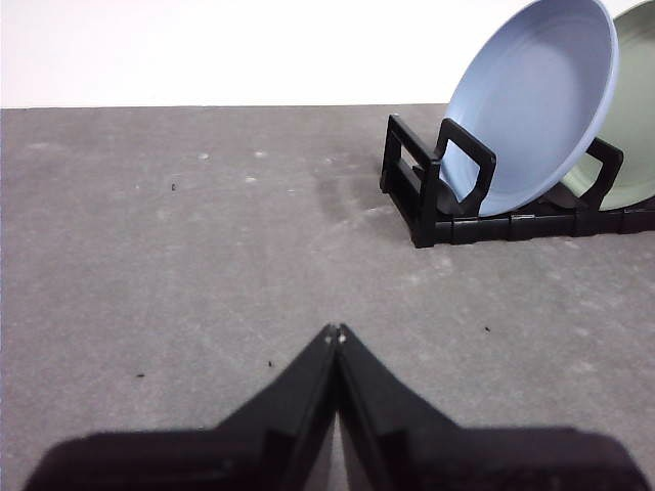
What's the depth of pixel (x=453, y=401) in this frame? The camera is 25.9cm from pixel (x=453, y=401).
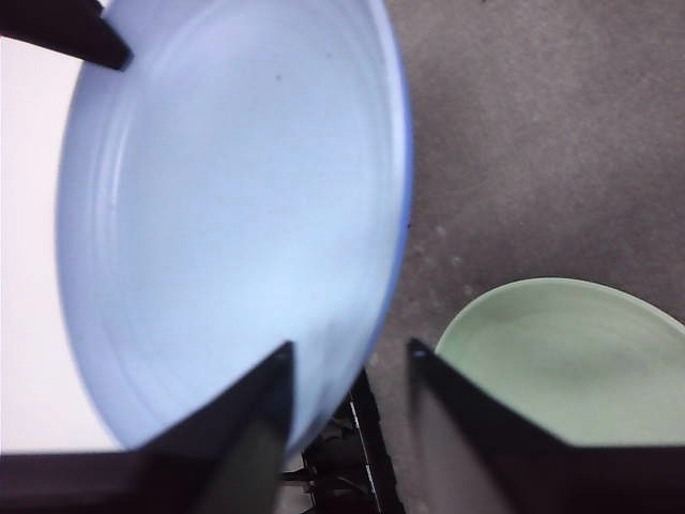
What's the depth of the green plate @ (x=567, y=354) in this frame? The camera is 28.6cm from the green plate @ (x=567, y=354).
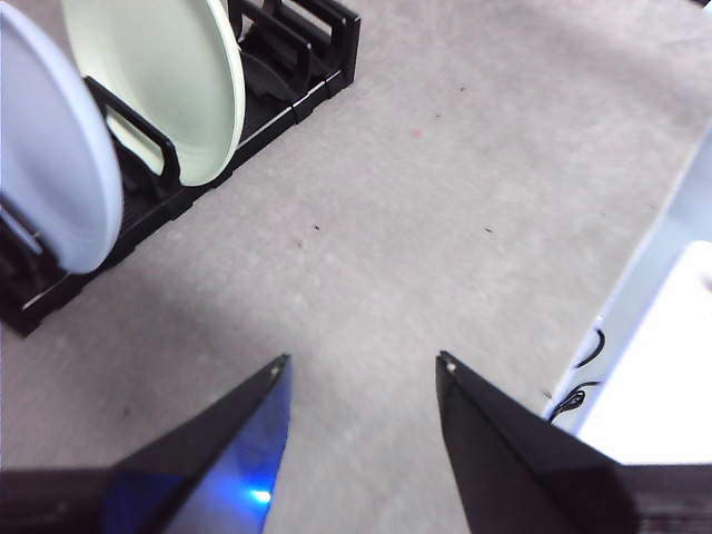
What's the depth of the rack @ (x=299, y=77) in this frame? The camera is 49.7cm from the rack @ (x=299, y=77).
